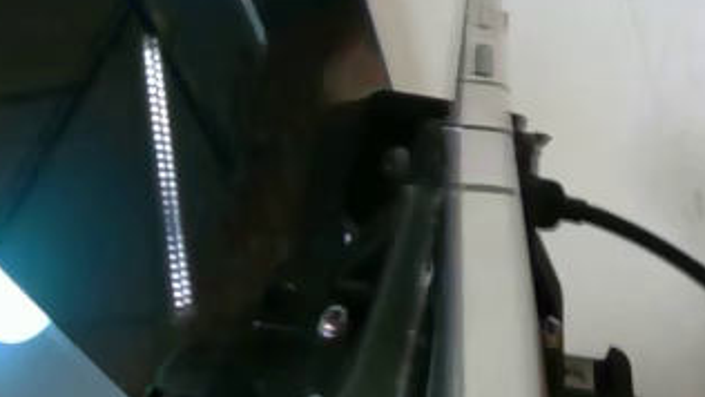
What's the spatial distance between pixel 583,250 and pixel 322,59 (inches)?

About 11.1 in

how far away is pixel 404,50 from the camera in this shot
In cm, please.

About 48.5 cm

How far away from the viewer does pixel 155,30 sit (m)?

About 0.510 m

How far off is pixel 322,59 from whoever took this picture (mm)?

About 503 mm

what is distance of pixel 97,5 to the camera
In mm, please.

About 503 mm

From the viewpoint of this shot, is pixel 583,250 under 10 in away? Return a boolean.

False

